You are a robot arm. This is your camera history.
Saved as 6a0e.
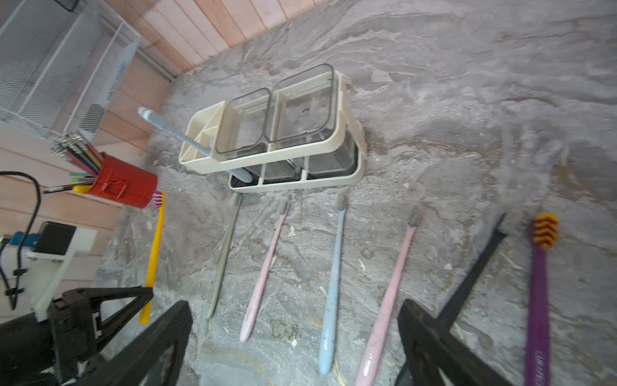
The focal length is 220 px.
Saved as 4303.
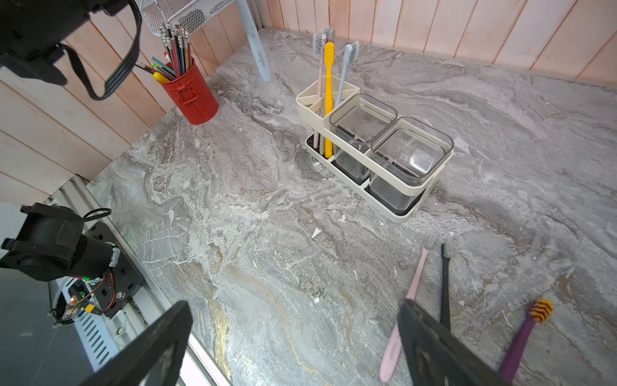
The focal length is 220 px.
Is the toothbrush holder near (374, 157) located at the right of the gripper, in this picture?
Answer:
Yes
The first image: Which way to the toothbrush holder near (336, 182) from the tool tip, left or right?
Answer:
Right
